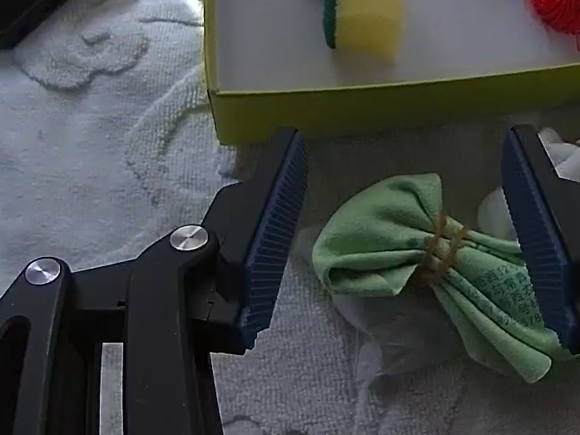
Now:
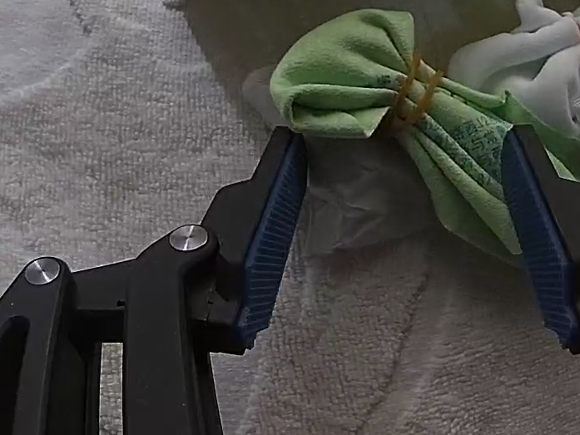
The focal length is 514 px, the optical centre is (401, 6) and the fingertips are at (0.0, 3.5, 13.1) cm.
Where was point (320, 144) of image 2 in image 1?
[357, 299]
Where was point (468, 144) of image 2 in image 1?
[489, 290]
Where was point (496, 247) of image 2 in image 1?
[515, 374]
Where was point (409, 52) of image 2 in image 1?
[436, 213]
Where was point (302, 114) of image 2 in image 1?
[339, 277]
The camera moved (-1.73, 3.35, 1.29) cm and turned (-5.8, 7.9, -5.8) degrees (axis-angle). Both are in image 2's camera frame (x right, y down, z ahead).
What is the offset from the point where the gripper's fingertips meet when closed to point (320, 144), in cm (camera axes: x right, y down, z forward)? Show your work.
In image 1: (357, 299)
Lens distortion: too large to triangulate
Depth by eye ≈ 11.9 cm
Right of the camera = (x − centre x) × depth / focal length = (320 − 401) × 11.9 / 514 = -1.9 cm
Down from the camera = (y − centre y) × depth / focal length = (144 − 6) × 11.9 / 514 = 3.2 cm
Offset = (right, down, depth) − fingertips = (-1.9, 3.2, 11.9) − (0.0, 3.5, 13.1) = (-1.9, -0.3, -1.2) cm
Between the fingers? yes
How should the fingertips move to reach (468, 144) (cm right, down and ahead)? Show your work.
In image 1: (489, 290)
Lens distortion: too large to triangulate
Depth by eye ≈ 12.3 cm
Right of the camera = (x − centre x) × depth / focal length = (468 − 401) × 12.3 / 514 = 1.6 cm
Down from the camera = (y − centre y) × depth / focal length = (144 − 6) × 12.3 / 514 = 3.3 cm
Offset = (right, down, depth) − fingertips = (1.6, 3.3, 12.3) − (0.0, 3.5, 13.1) = (1.6, -0.2, -0.8) cm
Between the fingers? yes
